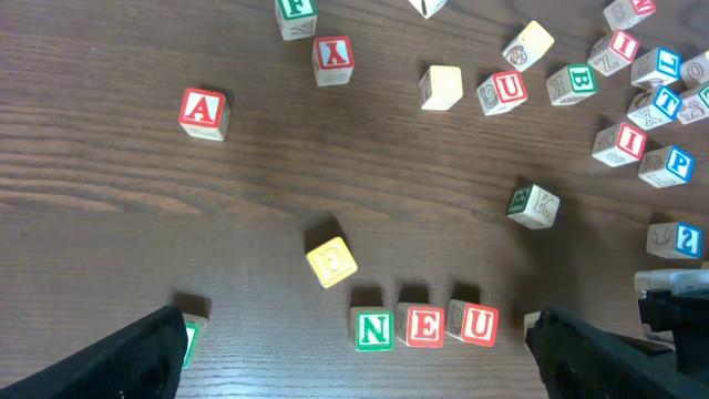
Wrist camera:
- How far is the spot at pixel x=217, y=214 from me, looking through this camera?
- ~29.6 cm.
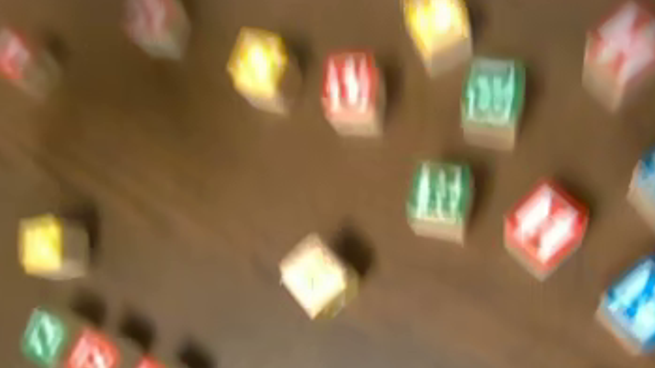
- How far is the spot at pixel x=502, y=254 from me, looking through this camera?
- ~33.8 cm.
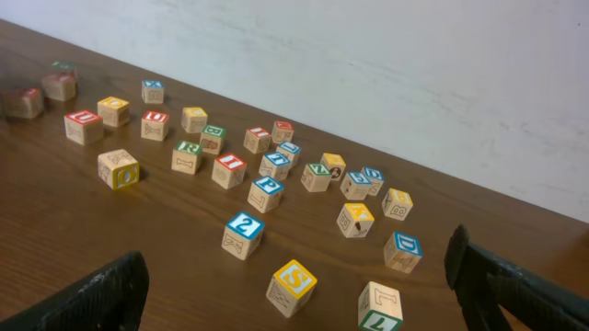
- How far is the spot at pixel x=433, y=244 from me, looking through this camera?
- ~40.9 cm.
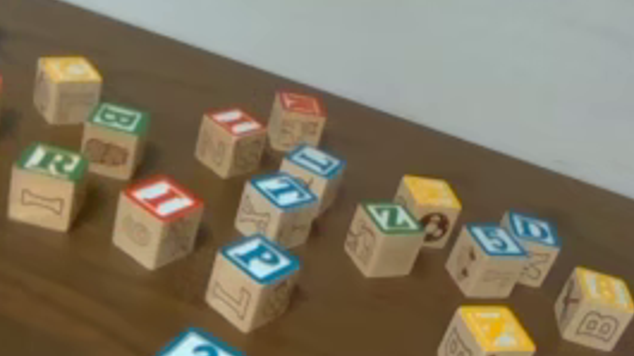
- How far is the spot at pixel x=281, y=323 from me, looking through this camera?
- ~37.4 cm.
